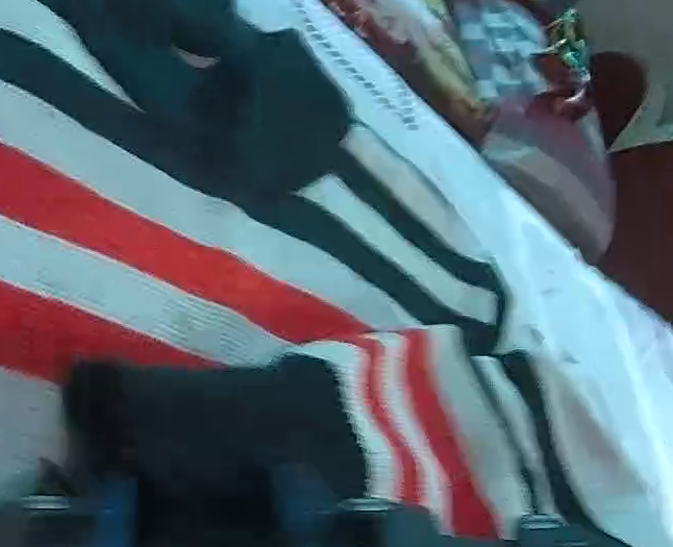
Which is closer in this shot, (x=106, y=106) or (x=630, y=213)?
(x=106, y=106)

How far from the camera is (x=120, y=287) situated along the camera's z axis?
0.582 ft

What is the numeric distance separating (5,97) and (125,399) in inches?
3.22

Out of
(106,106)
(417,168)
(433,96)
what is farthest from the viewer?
(433,96)

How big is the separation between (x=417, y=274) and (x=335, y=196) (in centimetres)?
5.4

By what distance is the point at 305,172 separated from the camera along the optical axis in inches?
10.81

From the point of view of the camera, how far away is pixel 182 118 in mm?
225

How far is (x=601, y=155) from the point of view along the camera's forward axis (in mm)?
1692

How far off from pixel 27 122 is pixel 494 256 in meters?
0.309

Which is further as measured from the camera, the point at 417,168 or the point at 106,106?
the point at 417,168

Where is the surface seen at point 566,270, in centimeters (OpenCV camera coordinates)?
(17.6, -0.3, 57.5)

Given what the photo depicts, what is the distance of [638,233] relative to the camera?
6.100 feet

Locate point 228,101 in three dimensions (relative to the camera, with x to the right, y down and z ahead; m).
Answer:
(-0.034, -0.056, 0.249)

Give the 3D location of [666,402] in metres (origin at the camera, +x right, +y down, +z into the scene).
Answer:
(0.319, 0.120, 0.689)

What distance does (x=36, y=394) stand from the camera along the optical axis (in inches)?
5.64

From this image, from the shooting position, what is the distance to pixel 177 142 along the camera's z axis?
0.719ft

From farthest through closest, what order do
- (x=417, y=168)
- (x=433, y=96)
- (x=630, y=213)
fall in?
(x=630, y=213)
(x=433, y=96)
(x=417, y=168)

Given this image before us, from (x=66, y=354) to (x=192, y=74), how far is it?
11.5 cm

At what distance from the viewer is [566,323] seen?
50.2cm

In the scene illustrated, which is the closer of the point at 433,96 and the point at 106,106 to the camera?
the point at 106,106

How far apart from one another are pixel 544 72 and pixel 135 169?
5.131ft

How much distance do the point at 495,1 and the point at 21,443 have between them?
1811 millimetres

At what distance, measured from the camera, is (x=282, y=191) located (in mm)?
259
